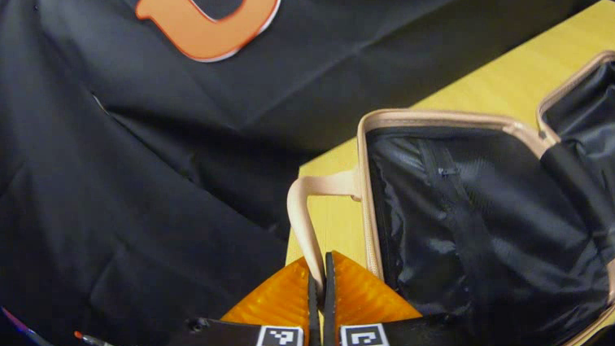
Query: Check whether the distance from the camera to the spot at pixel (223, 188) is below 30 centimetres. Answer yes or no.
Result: no
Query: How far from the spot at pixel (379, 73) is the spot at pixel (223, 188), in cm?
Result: 46.4
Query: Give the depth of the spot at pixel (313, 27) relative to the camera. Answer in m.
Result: 0.395
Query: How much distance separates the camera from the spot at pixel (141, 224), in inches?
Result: 18.7
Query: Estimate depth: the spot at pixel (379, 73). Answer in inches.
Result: 17.6
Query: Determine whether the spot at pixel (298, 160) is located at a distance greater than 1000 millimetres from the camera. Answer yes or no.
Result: no
